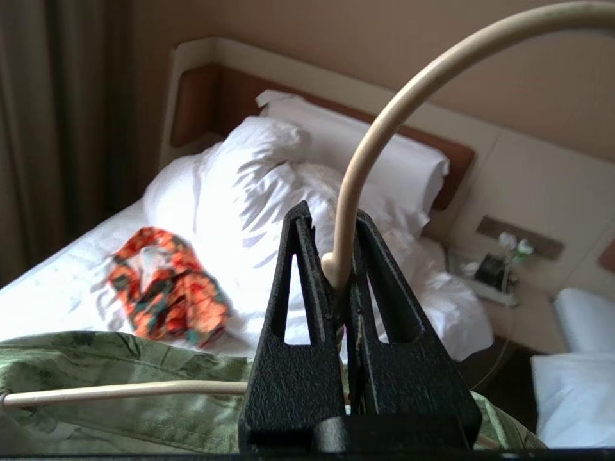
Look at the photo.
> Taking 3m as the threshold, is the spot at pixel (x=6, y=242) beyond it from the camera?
Nope.
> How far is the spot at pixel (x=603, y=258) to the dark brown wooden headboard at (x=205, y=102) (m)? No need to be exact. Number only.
1.8
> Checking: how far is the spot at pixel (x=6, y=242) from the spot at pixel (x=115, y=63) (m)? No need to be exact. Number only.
1.0
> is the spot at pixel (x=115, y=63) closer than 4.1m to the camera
Yep.
